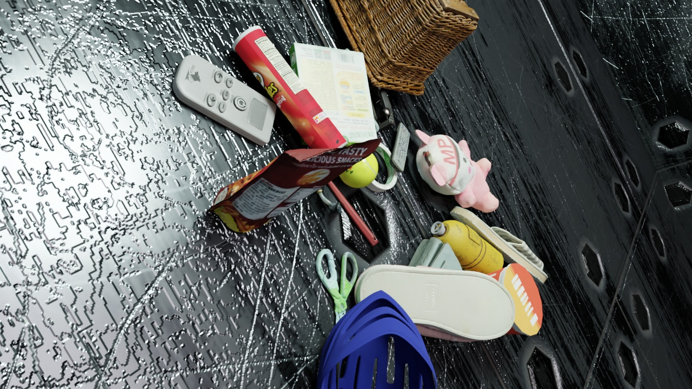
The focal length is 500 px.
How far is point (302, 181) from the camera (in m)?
0.562
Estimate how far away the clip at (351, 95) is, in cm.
87.1
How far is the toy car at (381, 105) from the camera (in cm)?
91.9
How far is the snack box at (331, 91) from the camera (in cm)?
81.8
